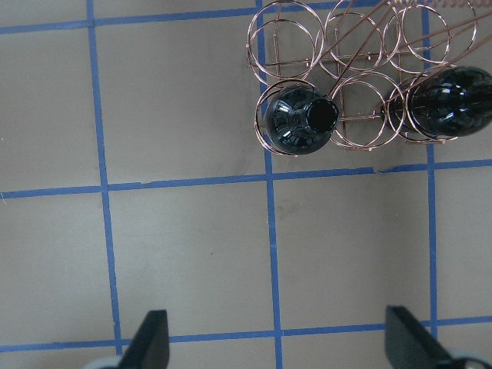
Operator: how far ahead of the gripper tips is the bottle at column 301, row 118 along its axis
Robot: approx. 12.8 centimetres
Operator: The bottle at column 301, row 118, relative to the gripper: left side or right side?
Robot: right
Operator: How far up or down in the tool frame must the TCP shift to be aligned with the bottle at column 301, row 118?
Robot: up 9.9 centimetres
